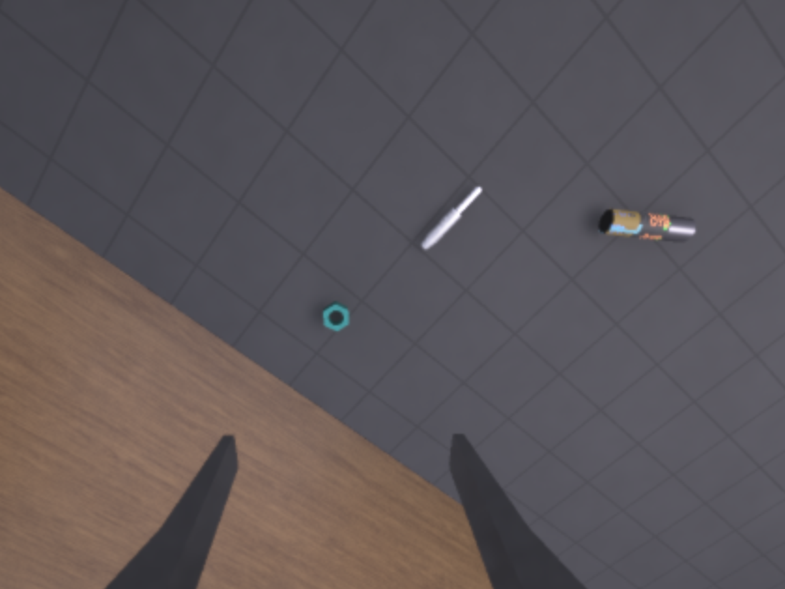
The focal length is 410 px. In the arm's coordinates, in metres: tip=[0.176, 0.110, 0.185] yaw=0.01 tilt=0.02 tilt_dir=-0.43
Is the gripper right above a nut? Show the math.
Nut: at (341, 322)
Where the gripper would land: (339, 339)
Offset right in the image ~ 0.001 m
Offset up in the image ~ 0.014 m
Image right, in the arm's axes = (cos(yaw), sin(yaw)) = (cos(0.01), sin(0.01)) = (1.000, 0.010)
Image up, in the arm's axes = (-sin(yaw), cos(yaw)) = (-0.010, 1.000)
Move = offset right * image right + offset up * image up = 0.001 * (1.000, 0.010) + 0.014 * (-0.010, 1.000) = (0.001, 0.014) m
Goal = tip + move = (0.176, 0.110) + (0.001, 0.014) = (0.177, 0.124) m
Distance to move = sqrt(0.001**2 + 0.014**2) = 0.014 m
Lined up (within 0.02 m)? 0.014 < 0.02, so yes
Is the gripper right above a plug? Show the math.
Plug: at (447, 221)
Where the gripper would land: (339, 339)
Offset right in the image ~ 0.066 m
Offset up in the image ~ 0.077 m
Image right, in the arm's axes = (cos(yaw), sin(yaw)) = (cos(0.01), sin(0.01)) = (1.000, 0.010)
Image up, in the arm's axes = (-sin(yaw), cos(yaw)) = (-0.010, 1.000)
Move = offset right * image right + offset up * image up = 0.066 * (1.000, 0.010) + 0.077 * (-0.010, 1.000) = (0.065, 0.078) m
Goal = tip + move = (0.176, 0.110) + (0.065, 0.078) = (0.241, 0.188) m
Distance to move = sqrt(0.065**2 + 0.078**2) = 0.102 m
Lined up (within 0.02 m)? 0.102 >= 0.02, so no
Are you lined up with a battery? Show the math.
Battery: at (647, 225)
Where the gripper would land: (339, 339)
Offset right in the image ~ 0.181 m
Offset up in the image ~ 0.074 m
Image right, in the arm's axes = (cos(yaw), sin(yaw)) = (cos(0.01), sin(0.01)) = (1.000, 0.010)
Image up, in the arm's axes = (-sin(yaw), cos(yaw)) = (-0.010, 1.000)
Move = offset right * image right + offset up * image up = 0.181 * (1.000, 0.010) + 0.074 * (-0.010, 1.000) = (0.180, 0.076) m
Goal = tip + move = (0.176, 0.110) + (0.180, 0.076) = (0.356, 0.186) m
Distance to move = sqrt(0.180**2 + 0.076**2) = 0.195 m
Lined up (within 0.02 m)? 0.195 >= 0.02, so no
